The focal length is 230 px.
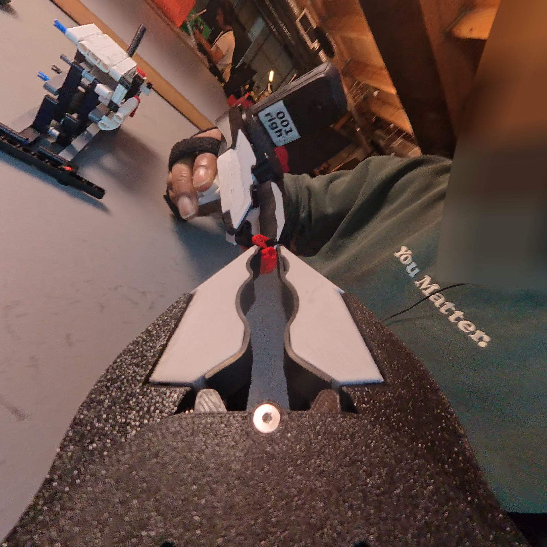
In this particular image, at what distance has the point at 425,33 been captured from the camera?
9.589ft

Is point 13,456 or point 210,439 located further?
point 13,456

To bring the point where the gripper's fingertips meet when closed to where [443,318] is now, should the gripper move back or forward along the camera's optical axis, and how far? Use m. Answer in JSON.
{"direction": "forward", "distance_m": 0.082}

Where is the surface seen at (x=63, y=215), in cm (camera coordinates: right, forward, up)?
(-16.0, 17.5, 4.4)

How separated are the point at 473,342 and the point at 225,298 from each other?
24.4 cm

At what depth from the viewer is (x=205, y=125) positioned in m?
0.568

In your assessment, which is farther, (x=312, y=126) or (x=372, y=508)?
(x=312, y=126)

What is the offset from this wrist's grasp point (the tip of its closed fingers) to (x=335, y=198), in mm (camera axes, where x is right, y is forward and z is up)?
(109, 250, 117)

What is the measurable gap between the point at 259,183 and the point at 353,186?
215mm

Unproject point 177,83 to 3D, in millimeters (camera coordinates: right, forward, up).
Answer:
(-231, 555, 460)

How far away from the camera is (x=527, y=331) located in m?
0.198

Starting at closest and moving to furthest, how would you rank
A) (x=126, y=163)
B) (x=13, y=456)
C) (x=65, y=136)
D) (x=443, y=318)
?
1. (x=13, y=456)
2. (x=65, y=136)
3. (x=443, y=318)
4. (x=126, y=163)

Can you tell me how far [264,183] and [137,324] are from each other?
159 millimetres

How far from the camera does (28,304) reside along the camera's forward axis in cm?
12.8

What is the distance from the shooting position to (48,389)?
4.48 inches

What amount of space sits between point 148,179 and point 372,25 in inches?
185.75

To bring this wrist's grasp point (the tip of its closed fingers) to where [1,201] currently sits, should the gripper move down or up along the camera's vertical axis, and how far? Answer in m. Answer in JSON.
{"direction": "up", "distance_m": 0.033}

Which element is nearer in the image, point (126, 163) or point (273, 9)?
point (126, 163)

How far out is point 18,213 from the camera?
0.153 m

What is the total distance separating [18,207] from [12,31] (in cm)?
29.2

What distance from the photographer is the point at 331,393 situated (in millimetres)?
60

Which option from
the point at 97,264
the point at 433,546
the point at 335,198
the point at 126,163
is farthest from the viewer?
the point at 335,198

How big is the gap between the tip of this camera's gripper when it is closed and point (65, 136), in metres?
0.214

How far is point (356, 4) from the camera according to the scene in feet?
13.121

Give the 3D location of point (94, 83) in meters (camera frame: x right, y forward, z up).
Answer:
(-0.162, 0.208, 0.172)

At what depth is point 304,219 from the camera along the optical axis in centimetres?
44.6

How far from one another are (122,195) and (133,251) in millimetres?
74
